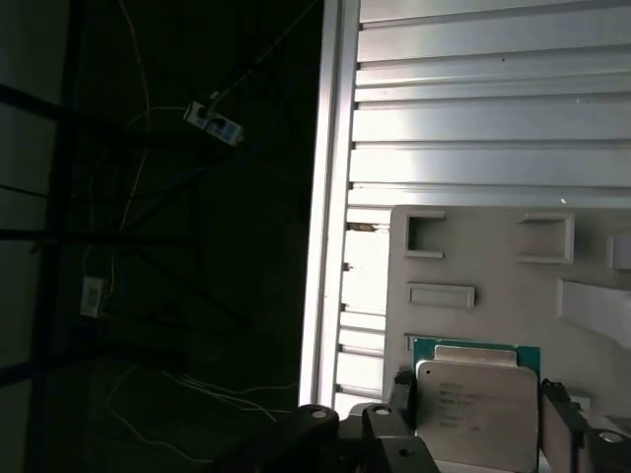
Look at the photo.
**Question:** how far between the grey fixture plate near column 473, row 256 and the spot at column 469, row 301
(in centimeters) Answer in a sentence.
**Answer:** Taking depth into account, the grey fixture plate near column 473, row 256 and the spot at column 469, row 301 are 4.0 centimeters apart.

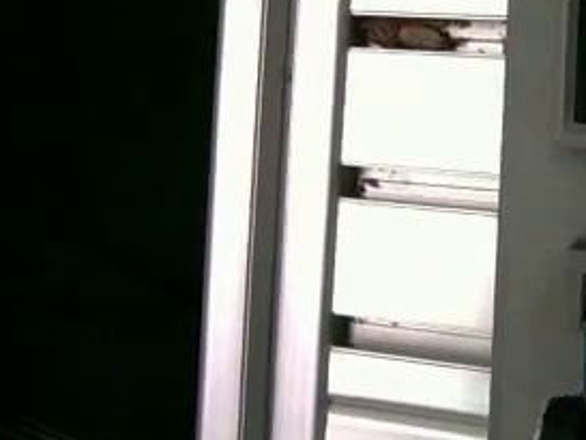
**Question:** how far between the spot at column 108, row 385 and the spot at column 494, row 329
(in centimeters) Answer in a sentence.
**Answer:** Taking depth into account, the spot at column 108, row 385 and the spot at column 494, row 329 are 104.5 centimeters apart.

